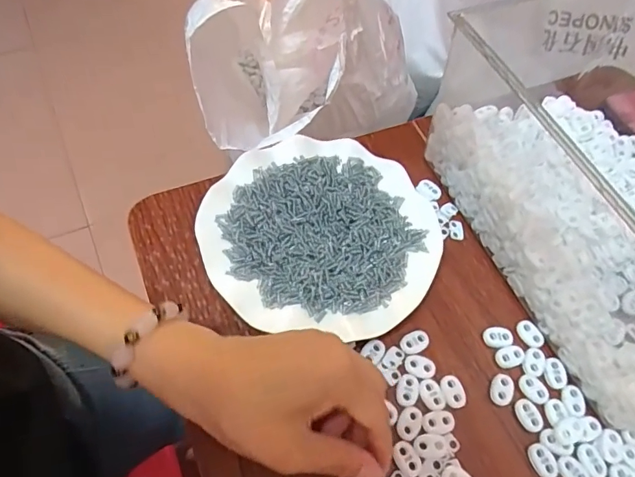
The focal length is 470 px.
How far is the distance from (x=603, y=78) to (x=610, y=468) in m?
0.399

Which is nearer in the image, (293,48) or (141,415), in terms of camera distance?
(141,415)

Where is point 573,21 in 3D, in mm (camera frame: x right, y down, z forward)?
(353, -300, 644)

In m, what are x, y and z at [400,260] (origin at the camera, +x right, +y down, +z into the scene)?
(0.066, 0.017, 0.368)

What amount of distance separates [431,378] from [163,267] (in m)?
0.219

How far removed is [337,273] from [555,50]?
0.538 m

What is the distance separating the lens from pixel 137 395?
17.07 inches

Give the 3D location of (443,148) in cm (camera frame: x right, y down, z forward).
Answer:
(11.1, -7.9, 41.2)

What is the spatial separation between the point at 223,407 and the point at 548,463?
0.748 ft

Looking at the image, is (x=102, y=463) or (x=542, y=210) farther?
(x=102, y=463)

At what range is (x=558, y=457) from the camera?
1.043 ft

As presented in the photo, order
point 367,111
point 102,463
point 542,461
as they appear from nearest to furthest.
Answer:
point 542,461 < point 102,463 < point 367,111

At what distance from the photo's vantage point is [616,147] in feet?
1.398

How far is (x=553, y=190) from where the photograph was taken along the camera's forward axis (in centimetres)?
39.5

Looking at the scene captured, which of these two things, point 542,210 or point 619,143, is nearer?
point 542,210

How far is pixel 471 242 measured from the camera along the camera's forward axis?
16.00 inches

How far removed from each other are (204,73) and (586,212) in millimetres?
669

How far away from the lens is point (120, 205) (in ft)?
6.491

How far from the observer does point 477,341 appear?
0.360m

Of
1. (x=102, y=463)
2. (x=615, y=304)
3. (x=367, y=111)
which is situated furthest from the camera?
(x=367, y=111)

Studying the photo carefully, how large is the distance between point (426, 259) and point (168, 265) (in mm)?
203

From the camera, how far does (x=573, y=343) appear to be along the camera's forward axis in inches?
13.94

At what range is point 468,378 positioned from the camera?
34.3 cm
